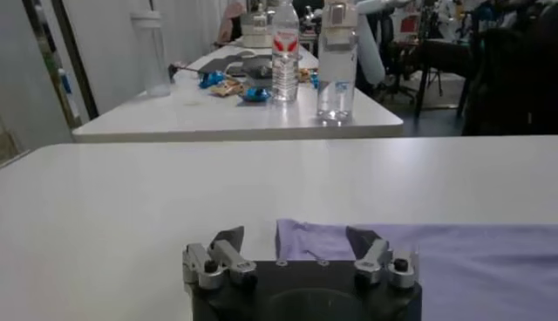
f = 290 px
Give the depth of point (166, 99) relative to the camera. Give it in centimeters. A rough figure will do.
The image puts point (166, 99) at a depth of 70 cm.
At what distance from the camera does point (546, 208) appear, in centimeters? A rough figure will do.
Point (546, 208) appears at a camera distance of 28 cm.
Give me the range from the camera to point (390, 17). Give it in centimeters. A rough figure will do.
Seen from the camera, point (390, 17) lies at a depth of 346 cm.
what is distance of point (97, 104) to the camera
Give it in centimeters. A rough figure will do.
The camera is separated from point (97, 104) by 173 cm.
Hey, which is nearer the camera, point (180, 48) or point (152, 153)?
Checking point (180, 48) against point (152, 153), the one with less depth is point (152, 153).
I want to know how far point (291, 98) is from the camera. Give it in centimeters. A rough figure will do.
Relative to the camera, point (291, 98) sits at a depth of 65 cm.
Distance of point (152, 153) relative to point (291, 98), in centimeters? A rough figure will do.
Between point (291, 98) and point (152, 153), the distance is 35 cm.
